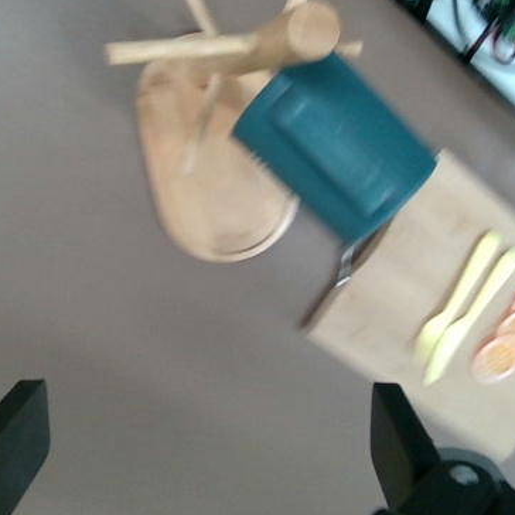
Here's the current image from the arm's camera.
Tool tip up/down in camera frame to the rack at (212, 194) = up
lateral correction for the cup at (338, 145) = right
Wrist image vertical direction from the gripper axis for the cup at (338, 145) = up
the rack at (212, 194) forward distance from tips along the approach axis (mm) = 368
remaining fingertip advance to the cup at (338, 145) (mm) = 129
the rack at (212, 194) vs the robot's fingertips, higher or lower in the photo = higher
